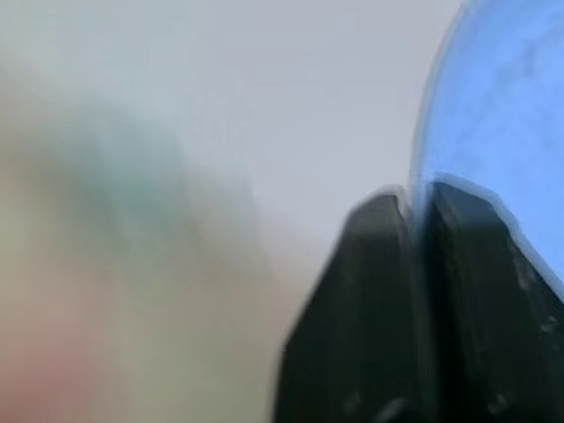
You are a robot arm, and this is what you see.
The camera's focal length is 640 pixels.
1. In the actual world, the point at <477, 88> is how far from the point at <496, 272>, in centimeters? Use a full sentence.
The vector from the point at <477, 88> to the point at <496, 272> has a length of 6.0 centimeters.
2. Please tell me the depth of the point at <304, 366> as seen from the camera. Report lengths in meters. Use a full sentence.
The distance between the lens and the point at <304, 366> is 0.067 meters.
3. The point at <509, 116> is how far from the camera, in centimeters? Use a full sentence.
The depth of the point at <509, 116> is 12.5 centimeters.
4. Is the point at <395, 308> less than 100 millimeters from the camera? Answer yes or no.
yes
